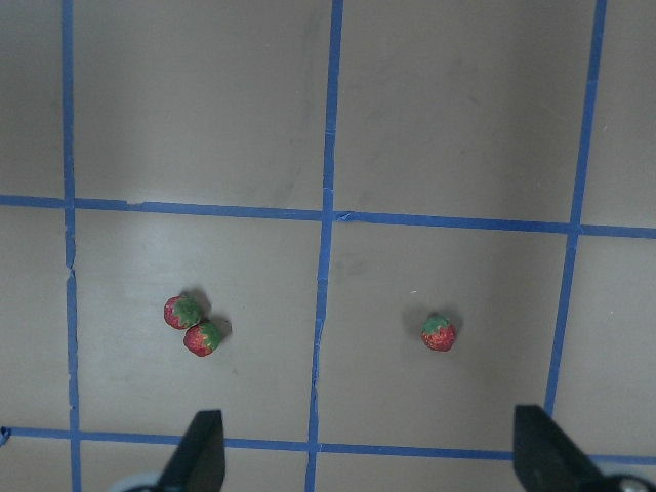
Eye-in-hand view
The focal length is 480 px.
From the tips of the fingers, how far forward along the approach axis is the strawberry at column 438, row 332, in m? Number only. 0.28
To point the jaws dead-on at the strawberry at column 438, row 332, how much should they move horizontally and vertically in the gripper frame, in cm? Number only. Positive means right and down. (9, 5)
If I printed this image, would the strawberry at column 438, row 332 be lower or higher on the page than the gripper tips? higher
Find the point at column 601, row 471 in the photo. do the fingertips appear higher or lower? higher
